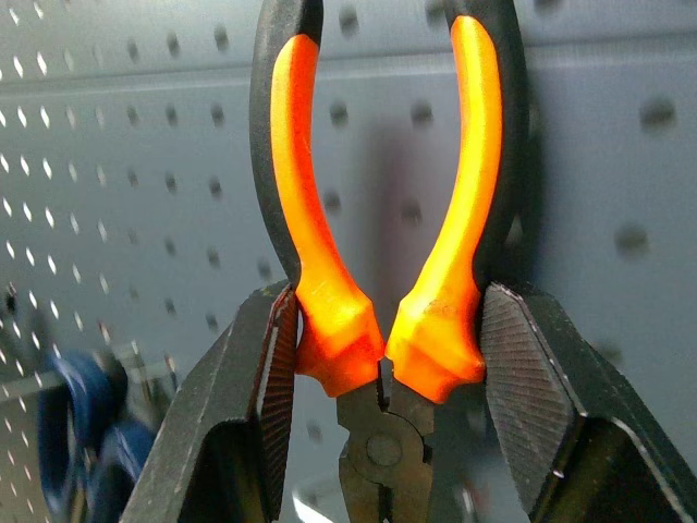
please estimate depth for point column 130, row 65
(in inches) Digits only. Answer: 6.7
Please determine how far apart point column 319, row 224 and the orange-and-black pliers seen at column 439, row 281 are. (in inches) Digits only. Answer: 1.0
What's the z-distance of the orange-and-black pliers seen at column 439, row 281 from the camera? (in inches) Digits only. Answer: 3.3
Note to self: check how much farther point column 585, row 73 is from the camera than point column 255, row 436. (in inches) Digits only. Answer: 1.3
does point column 62, row 369 sit further than 3 in away from the lens
(Y/N) Answer: Y
